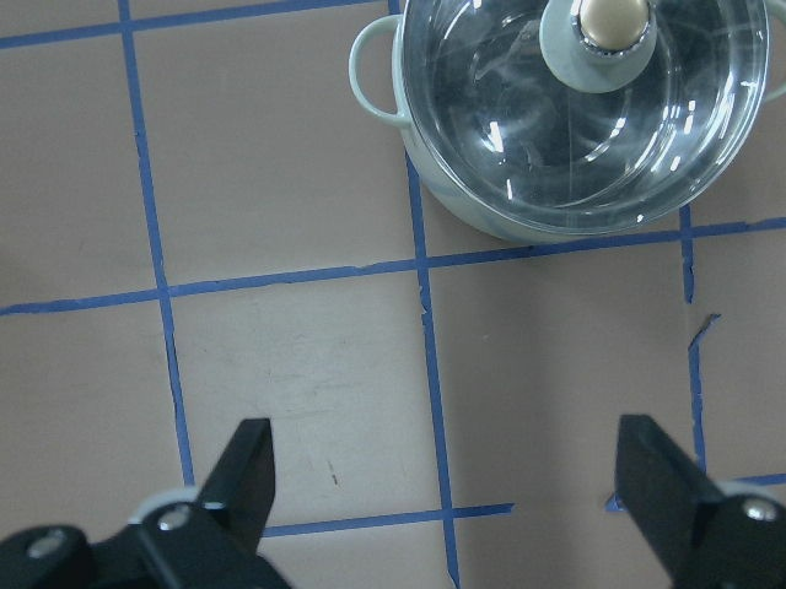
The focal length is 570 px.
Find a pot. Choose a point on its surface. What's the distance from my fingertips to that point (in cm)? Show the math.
Where the fingertips would meet: pixel (444, 431), depth ≈ 15.9 cm
Pot: pixel (491, 209), depth ≈ 38.0 cm
Forward = object depth - fingertip depth = 38.0 - 15.9 = 22.1 cm
Right of the fingertips ≈ 4.7 cm
Down from the fingertips ≈ -9.4 cm
Total distance = sqrt(forward^2 + right^2 + down^2) = sqrt(22.1^2 + 4.7^2 + (-9.4)^2) = 24.5 cm
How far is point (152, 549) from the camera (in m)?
0.091
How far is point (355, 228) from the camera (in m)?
0.517
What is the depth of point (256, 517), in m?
0.127
